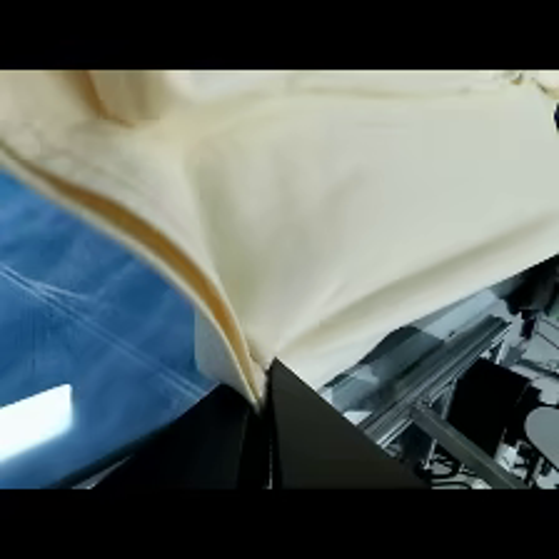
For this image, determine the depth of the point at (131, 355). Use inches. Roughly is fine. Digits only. 12
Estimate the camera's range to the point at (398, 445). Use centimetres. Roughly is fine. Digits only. 70
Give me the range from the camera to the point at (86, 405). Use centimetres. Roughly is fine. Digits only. 28
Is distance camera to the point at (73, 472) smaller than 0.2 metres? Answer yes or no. no
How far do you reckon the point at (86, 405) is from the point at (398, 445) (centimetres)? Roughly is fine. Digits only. 50
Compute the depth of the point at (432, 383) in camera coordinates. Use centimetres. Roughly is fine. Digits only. 72
